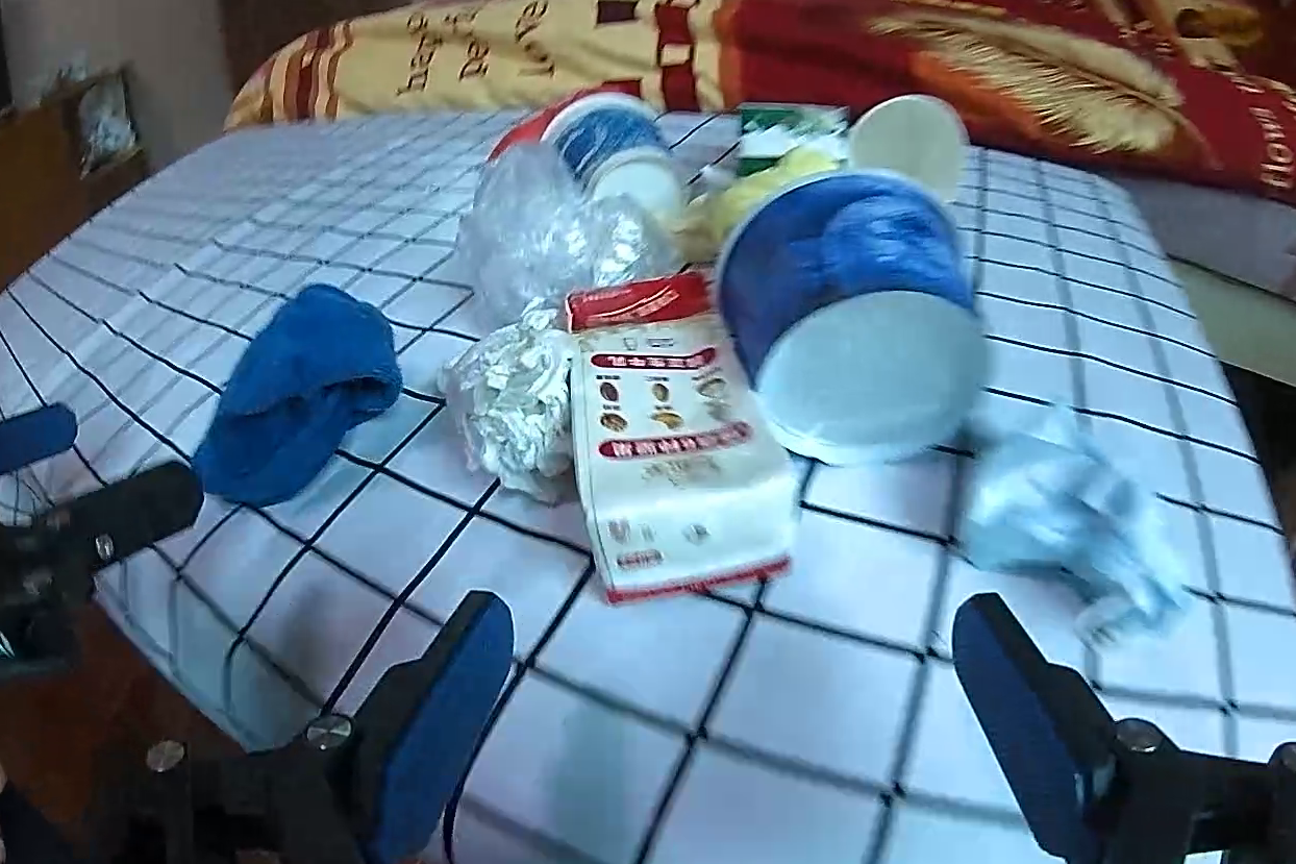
A gripper closing on the red-and-white carton at pixel [669, 440] needs an opening of about 0.049m.
The red-and-white carton at pixel [669, 440] and the white cup at pixel [913, 140] sit about 0.250m from each other.
Measured from the camera, the closer of the red-and-white carton at pixel [669, 440] and the white cup at pixel [913, 140] is the red-and-white carton.
Comparing the tipped blue cup at pixel [847, 313] with the green packet at pixel [786, 125], the nearer to the camera is the tipped blue cup.
